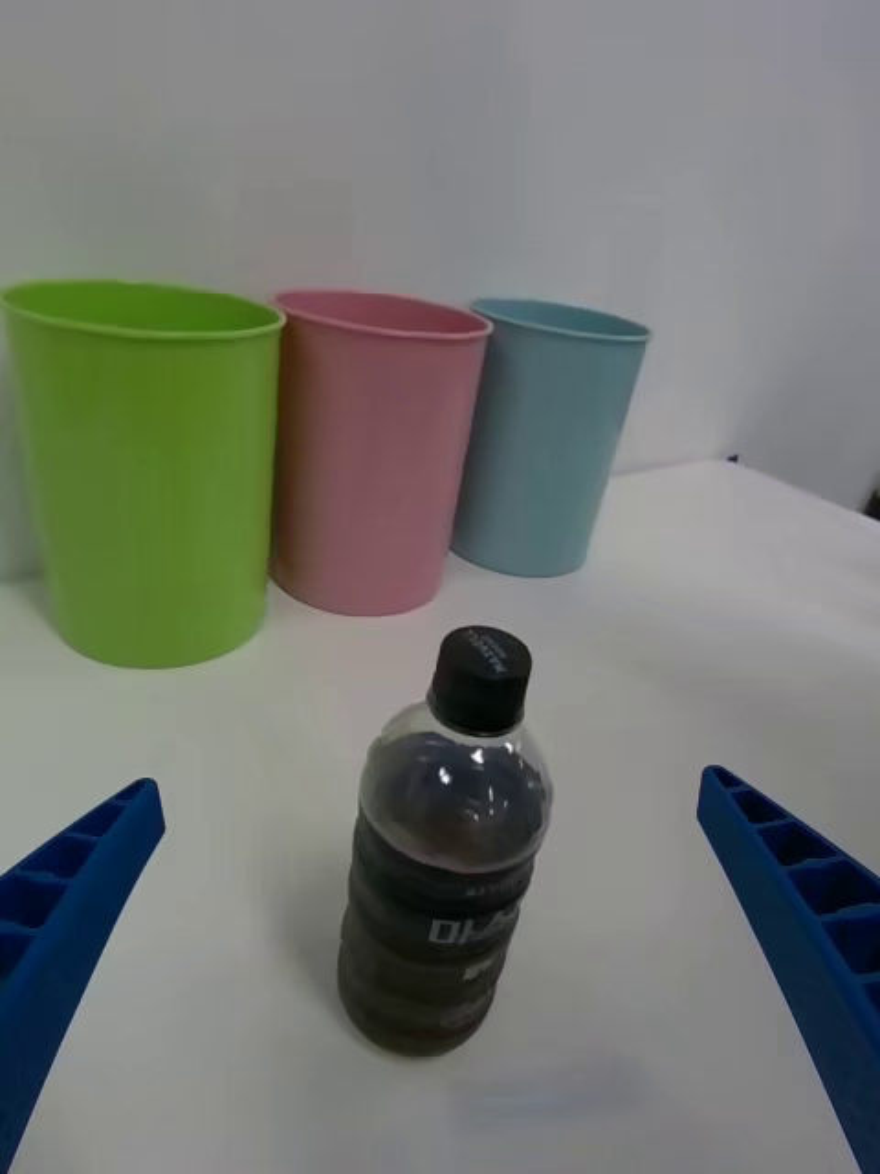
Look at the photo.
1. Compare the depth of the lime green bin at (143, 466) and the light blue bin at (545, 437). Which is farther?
light blue bin
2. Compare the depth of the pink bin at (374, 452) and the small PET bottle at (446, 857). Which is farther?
pink bin
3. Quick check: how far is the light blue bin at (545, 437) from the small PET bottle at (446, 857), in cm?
44.4
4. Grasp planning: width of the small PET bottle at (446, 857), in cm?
6.5
